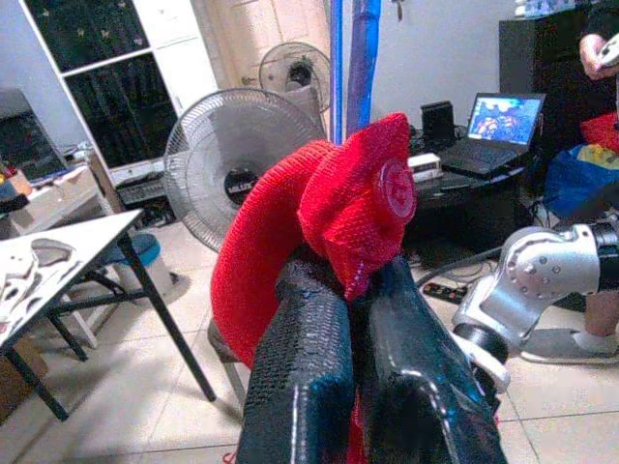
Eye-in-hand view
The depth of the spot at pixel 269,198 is 8.4 centimeters.
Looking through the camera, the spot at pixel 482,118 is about 149.0 centimeters away.
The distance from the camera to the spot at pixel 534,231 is 32.3 centimeters.
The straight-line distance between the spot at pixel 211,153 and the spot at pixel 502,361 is 82.8 centimeters.
